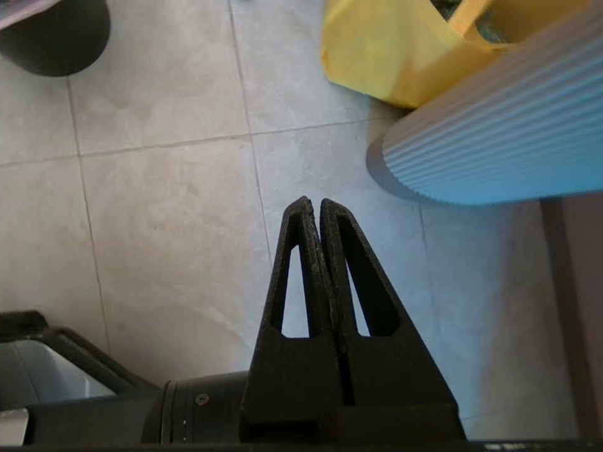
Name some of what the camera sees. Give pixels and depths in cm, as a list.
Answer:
- grey ribbed cylinder (530,125): 37.8 cm

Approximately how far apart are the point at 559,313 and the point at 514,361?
136mm

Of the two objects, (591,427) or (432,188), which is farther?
(591,427)

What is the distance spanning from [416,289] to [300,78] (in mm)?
453

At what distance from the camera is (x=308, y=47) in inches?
30.00

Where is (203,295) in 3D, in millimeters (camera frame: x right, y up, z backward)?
(-176, -124, -717)

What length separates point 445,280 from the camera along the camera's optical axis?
79.3 centimetres

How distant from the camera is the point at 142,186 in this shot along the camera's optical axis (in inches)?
27.81

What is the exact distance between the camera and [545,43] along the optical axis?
346mm

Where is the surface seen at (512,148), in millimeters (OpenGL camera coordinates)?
(211, 78, -417)

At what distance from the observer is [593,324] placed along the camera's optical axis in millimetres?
780

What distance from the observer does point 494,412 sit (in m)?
0.801

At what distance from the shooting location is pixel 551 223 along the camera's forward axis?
0.832 metres

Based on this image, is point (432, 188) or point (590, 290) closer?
point (432, 188)

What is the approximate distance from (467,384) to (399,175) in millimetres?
440

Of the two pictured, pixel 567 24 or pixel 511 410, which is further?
pixel 511 410

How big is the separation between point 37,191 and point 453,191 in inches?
26.70

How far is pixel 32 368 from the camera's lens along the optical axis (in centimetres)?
44.9
